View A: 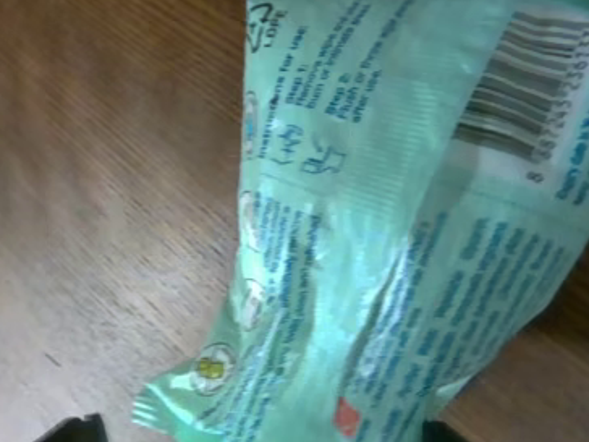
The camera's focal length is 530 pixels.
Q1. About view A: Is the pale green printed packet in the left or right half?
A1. right

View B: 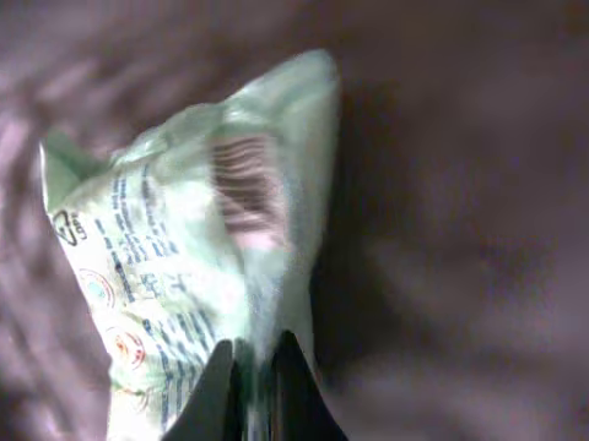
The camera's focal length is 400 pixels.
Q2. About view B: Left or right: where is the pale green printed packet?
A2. left

